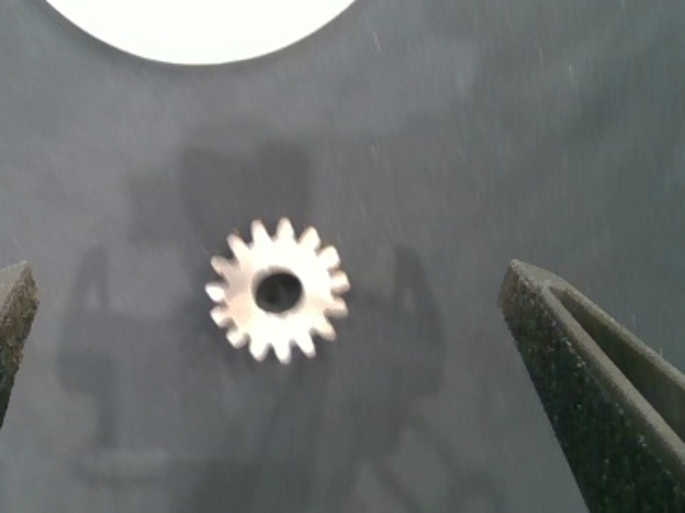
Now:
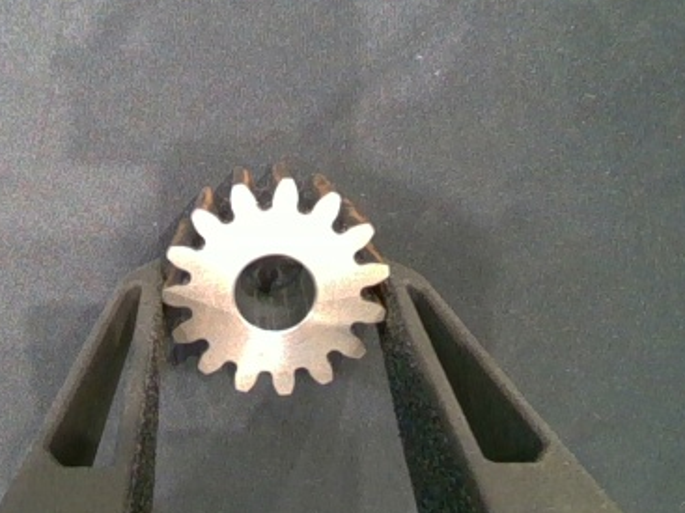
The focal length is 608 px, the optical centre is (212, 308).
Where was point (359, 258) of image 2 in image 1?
[330, 272]
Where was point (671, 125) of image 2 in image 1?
[528, 206]
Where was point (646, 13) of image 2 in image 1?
[507, 140]
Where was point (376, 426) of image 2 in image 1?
[346, 400]
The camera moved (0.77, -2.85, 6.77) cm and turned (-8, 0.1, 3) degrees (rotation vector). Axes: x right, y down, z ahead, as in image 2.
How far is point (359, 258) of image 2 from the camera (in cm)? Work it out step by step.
In image 1: (330, 272)
Lens distortion: small
Corrected for the turn = (330, 272) rotated by (8, -0.1, -3) degrees = (327, 179)
Shift in y = 179 - 258 = -79 px
Pixels from centre = 179 - 308 = -129 px
Depth = (focal length * move down - pixels from centre * move ahead) / shift = (608 * (-2.85) - (-129) * 6.77) / (-79) = (-1732.8 - (-873.33)) / (-79) = -859.47 / (-79) = 10.9 cm
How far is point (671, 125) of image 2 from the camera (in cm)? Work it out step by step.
In image 1: (528, 206)
Lens distortion: small
Corrected for the turn = (528, 206) rotated by (8, -0.1, -3) degrees = (530, 99)
Shift in x = 530 - 671 = -141 px
Pixels from centre = 530 - 212 = 318 px
Depth = (focal length * move right - pixels from centre * move ahead) / shift = (608 * 0.77 - 318 * 6.77) / (-141) = (468.16 - 2152.86) / (-141) = -1684.7 / (-141) = 11.9 cm
